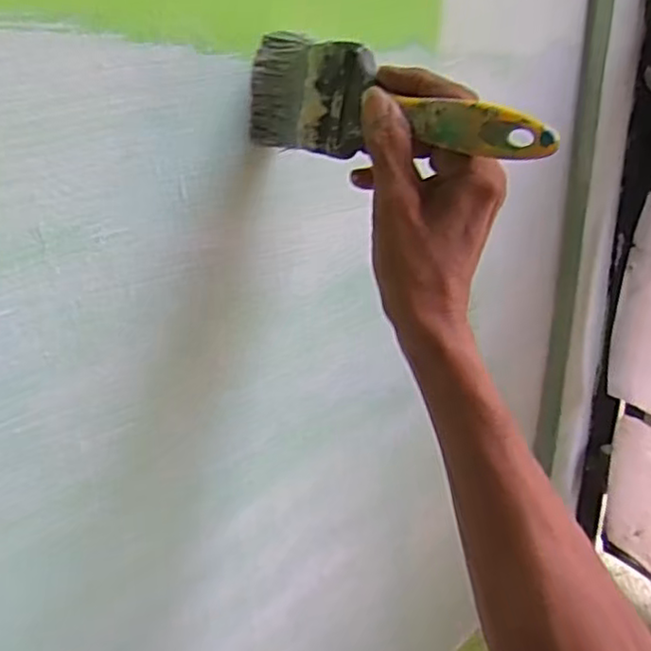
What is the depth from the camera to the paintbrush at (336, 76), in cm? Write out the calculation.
Edges: (250, 88), (557, 135)
True size parallel to the image plane ≈ 16.4 cm
Size in pixels = √((557 − 250)² + (135 − 88)²) = 311 px
Focal length ≈ 680 px
Distance = focal length × true size ÷ size in pixels = 680 × 16.4 ÷ 311 = 35.9 cm
